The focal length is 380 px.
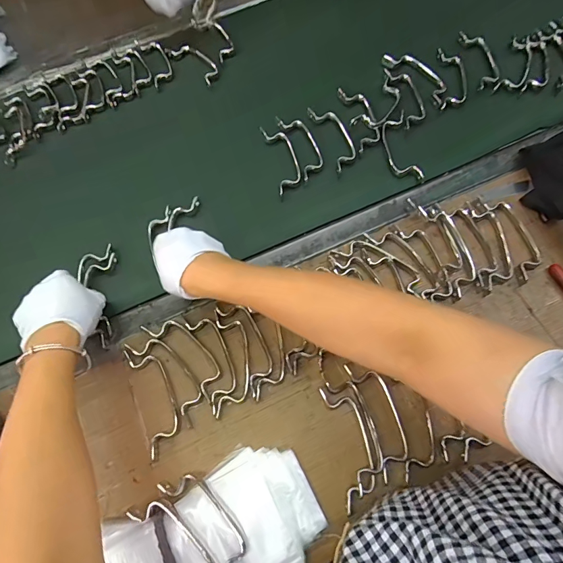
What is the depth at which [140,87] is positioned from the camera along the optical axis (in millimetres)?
647

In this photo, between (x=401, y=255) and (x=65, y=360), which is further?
(x=401, y=255)

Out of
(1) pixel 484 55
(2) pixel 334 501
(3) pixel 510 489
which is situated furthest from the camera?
(1) pixel 484 55

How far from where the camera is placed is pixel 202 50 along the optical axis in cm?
66.2

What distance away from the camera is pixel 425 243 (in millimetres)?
500

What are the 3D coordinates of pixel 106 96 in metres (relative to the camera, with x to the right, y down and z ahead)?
(-0.293, -0.310, 0.633)

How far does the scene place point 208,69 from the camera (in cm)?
64.4

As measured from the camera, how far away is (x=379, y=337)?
0.321 metres

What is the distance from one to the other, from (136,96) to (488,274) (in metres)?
0.615

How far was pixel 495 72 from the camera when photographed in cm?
61.0

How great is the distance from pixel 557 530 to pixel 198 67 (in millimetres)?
730

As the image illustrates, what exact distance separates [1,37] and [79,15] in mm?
150

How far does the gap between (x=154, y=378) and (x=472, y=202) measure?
18.66 inches

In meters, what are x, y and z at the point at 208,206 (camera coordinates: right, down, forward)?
(-0.102, -0.105, 0.529)

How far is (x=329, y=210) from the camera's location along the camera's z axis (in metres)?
0.558

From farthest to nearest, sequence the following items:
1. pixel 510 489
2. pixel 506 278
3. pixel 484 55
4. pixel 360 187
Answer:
pixel 484 55 > pixel 360 187 > pixel 506 278 > pixel 510 489

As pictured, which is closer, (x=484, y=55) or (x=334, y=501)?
(x=334, y=501)

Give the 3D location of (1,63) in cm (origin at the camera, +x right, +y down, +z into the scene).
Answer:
(-50.2, -39.1, 67.9)

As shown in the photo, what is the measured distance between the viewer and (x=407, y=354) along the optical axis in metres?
0.309

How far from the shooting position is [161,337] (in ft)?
1.550

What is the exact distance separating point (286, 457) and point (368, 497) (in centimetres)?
9.5

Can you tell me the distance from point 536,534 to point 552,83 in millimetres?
654

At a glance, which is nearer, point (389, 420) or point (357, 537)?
point (357, 537)
